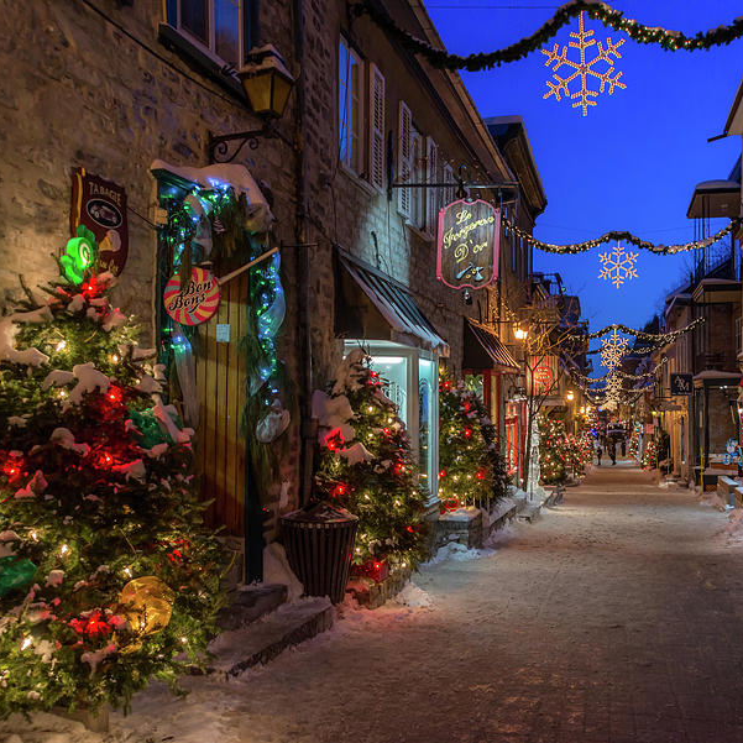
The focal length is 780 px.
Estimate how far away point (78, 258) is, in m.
4.848
